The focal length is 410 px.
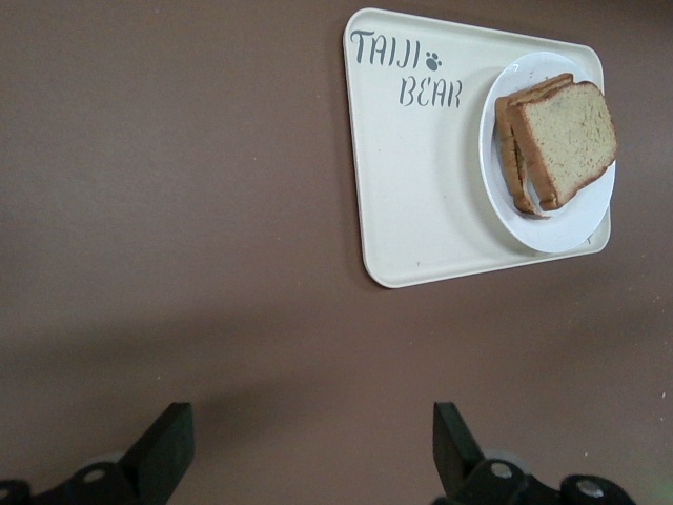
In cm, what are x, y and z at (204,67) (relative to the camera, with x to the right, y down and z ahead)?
(-10.8, -15.1, 32.2)

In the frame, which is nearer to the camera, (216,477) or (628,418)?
(216,477)

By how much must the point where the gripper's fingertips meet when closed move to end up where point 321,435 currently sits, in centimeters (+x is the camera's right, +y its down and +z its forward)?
(-0.7, 10.0, 20.7)

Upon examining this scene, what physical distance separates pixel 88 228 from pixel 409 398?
0.324 meters

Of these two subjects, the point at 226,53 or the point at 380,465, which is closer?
the point at 226,53

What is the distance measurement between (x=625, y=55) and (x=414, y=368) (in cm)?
52.7

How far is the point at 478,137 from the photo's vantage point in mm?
407

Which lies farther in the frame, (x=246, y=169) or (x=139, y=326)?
(x=246, y=169)

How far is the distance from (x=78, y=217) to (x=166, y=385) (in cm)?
14.0

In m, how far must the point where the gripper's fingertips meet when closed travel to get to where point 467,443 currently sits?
0.067

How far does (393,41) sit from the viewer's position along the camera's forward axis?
1.300 ft

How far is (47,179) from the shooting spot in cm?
27.8

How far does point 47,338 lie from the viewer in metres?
0.280

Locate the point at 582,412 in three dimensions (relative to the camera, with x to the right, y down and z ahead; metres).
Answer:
(0.319, 0.205, 0.531)

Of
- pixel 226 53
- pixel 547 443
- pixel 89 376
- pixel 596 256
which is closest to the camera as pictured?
pixel 89 376

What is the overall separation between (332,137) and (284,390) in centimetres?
23.1

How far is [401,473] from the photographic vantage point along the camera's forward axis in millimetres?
410

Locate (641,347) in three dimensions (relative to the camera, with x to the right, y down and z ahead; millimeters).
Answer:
(444, 133, 592)

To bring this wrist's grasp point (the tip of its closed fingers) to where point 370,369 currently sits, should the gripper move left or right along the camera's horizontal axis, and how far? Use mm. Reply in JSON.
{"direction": "right", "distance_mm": 40}

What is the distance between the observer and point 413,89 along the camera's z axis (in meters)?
0.409

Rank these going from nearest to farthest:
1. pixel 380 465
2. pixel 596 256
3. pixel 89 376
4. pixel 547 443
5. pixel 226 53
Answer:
pixel 89 376
pixel 226 53
pixel 380 465
pixel 547 443
pixel 596 256

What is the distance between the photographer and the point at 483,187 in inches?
17.94

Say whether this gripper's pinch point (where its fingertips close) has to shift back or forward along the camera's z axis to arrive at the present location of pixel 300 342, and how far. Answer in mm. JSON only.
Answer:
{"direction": "forward", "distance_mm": 197}

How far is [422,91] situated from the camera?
0.414m

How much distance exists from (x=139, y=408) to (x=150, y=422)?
0.014 meters

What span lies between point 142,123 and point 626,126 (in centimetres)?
61.4

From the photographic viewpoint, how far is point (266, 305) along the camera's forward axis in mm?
348
